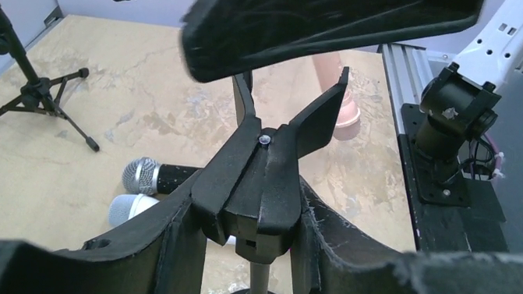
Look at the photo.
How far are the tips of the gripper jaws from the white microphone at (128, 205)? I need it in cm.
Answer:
approx. 29.0 centimetres
